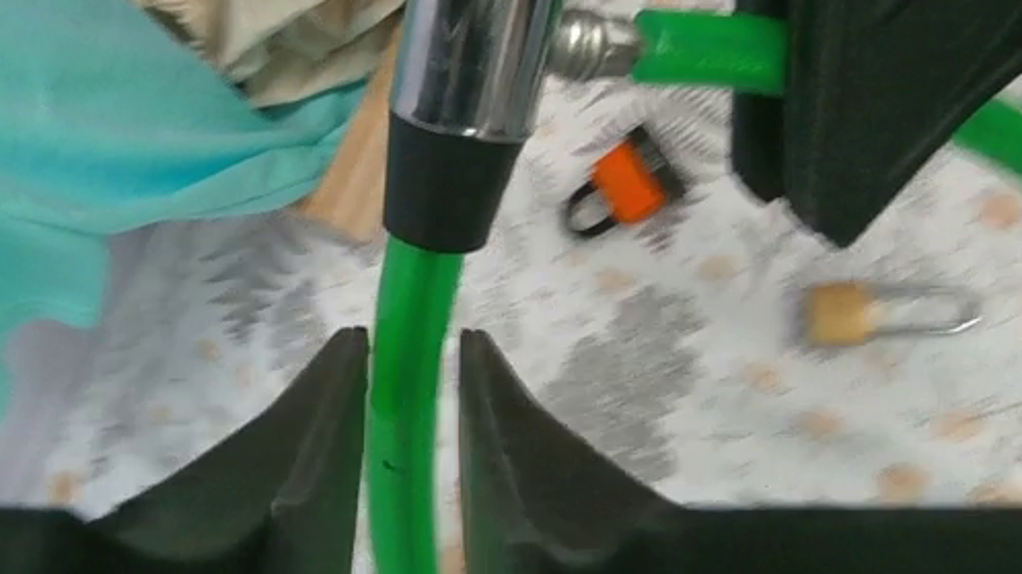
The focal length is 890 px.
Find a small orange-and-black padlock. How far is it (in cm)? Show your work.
Position in the image: (634, 182)
Edge pixels: (568, 229), (665, 157)
Apparent span = √((665 − 568)² + (229 − 157)²) = 121 px
Real span ≈ 7.2 cm
Depth = focal length × real span / apparent span = 890 × 7.2 / 121 = 53.0 cm
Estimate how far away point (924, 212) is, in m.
0.429
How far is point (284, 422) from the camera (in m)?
0.101
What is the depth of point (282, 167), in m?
0.544
